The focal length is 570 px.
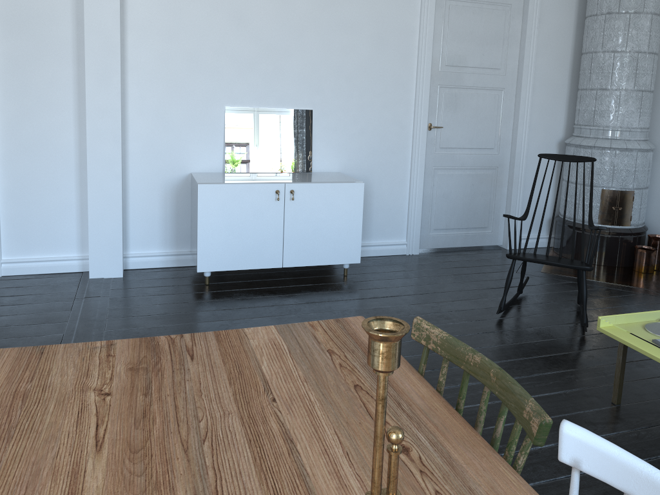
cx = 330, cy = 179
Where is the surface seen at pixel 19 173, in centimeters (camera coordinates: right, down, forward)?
(-217, -5, 396)

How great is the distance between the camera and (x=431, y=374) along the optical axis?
2.83 meters

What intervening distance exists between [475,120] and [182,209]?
267 centimetres

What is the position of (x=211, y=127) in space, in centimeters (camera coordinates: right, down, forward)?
(-90, -40, 432)

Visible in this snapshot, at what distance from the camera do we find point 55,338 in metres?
3.05

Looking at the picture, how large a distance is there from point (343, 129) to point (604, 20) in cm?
239

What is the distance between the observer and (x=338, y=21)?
14.8 ft

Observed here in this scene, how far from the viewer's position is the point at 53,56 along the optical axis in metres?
3.92

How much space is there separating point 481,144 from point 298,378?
4.21 m

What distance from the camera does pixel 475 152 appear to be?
203 inches

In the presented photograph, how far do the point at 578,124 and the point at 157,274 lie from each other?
150 inches

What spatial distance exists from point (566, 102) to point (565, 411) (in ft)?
11.5

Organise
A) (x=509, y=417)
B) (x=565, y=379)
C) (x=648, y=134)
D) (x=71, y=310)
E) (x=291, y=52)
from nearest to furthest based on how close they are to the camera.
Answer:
(x=509, y=417) → (x=565, y=379) → (x=71, y=310) → (x=291, y=52) → (x=648, y=134)

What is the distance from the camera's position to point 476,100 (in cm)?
507

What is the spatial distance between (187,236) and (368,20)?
2.24 meters

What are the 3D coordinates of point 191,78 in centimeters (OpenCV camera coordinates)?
(-103, -76, 422)

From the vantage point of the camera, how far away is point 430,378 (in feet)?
9.15

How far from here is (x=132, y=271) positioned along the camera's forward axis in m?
4.24

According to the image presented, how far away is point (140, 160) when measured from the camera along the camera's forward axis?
4195 millimetres

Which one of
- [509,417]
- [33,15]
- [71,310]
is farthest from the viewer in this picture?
[33,15]

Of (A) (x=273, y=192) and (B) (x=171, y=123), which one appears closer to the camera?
(A) (x=273, y=192)

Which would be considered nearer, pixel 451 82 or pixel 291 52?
pixel 291 52

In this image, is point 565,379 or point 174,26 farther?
point 174,26
